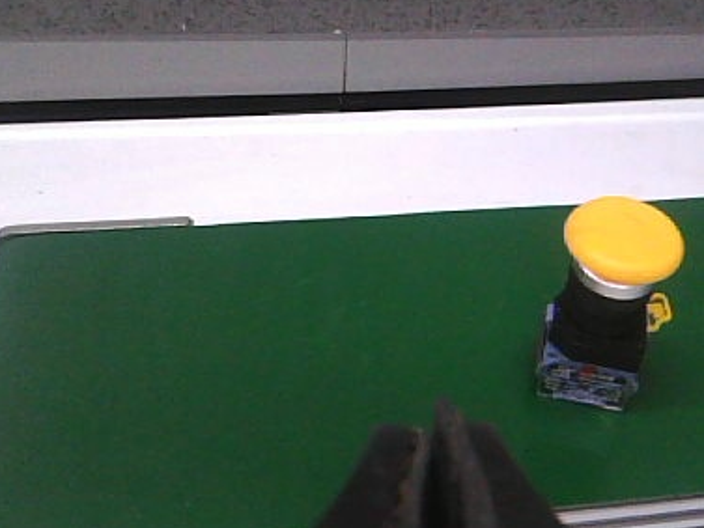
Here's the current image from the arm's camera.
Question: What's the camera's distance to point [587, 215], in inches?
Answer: Maybe 11 inches.

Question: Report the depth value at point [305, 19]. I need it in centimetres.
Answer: 51 centimetres.

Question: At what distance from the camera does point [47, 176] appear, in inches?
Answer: Point [47, 176] sits about 20 inches away.

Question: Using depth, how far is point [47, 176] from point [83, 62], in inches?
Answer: About 3 inches apart.

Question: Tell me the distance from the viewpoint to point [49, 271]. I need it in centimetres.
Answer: 37 centimetres from the camera.

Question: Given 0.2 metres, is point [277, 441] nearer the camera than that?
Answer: no

